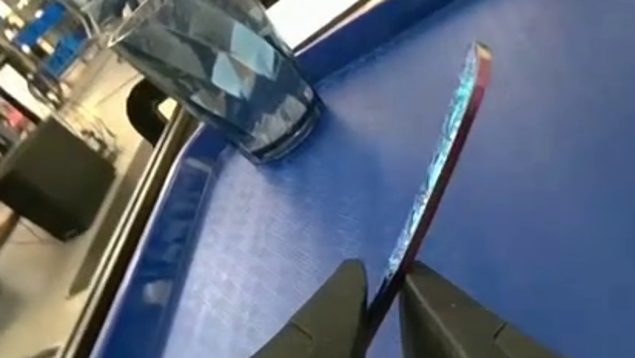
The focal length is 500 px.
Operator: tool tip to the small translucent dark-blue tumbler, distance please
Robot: The gap is 214 millimetres.
